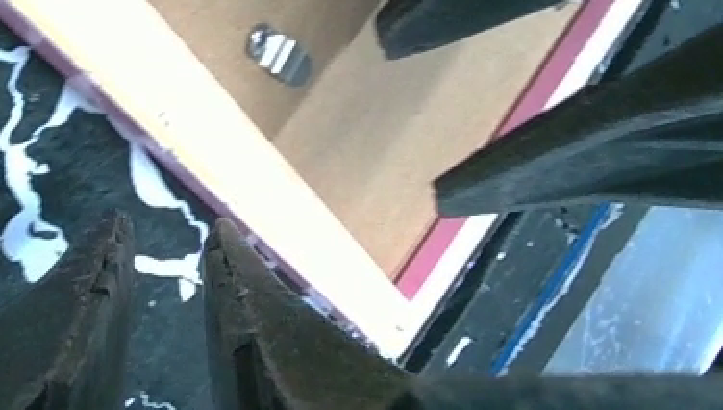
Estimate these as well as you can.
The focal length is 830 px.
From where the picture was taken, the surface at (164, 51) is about 5.3 in away.
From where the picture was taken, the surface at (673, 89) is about 5.2 in away.
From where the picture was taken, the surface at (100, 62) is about 4.8 in away.
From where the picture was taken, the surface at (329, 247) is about 7.9 in away.
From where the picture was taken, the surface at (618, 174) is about 6.4 in away.
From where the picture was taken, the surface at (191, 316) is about 8.1 in away.
